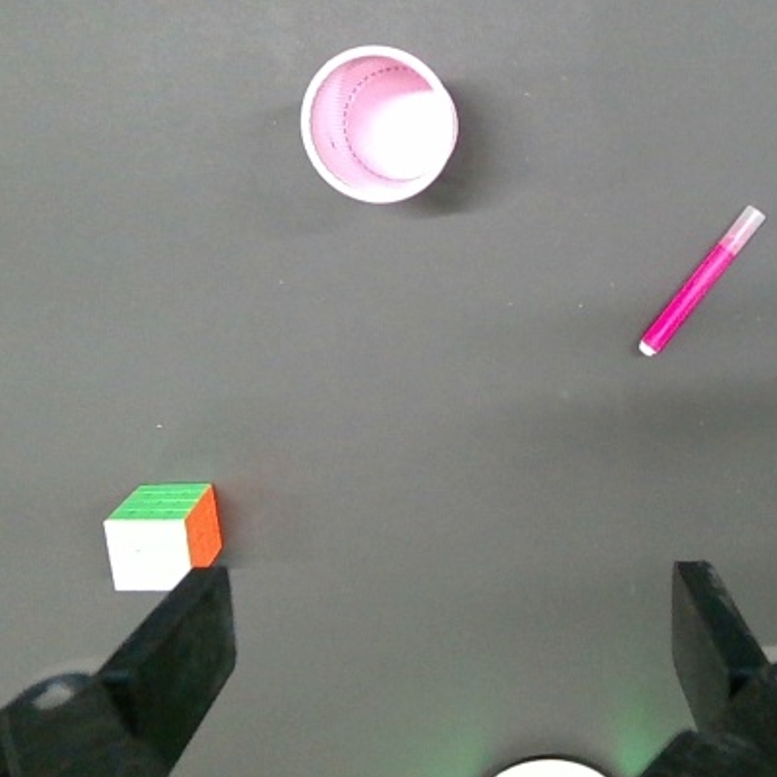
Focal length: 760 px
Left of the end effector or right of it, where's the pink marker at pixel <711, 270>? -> right
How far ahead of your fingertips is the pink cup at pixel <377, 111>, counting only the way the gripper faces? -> 15.1 in
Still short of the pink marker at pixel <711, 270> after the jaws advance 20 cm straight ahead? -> yes
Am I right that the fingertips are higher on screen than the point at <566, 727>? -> yes
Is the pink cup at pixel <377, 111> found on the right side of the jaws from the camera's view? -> no
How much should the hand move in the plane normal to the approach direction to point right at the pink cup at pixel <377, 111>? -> 3.1 in left, then 7.2 in up
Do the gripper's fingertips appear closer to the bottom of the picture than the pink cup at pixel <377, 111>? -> yes
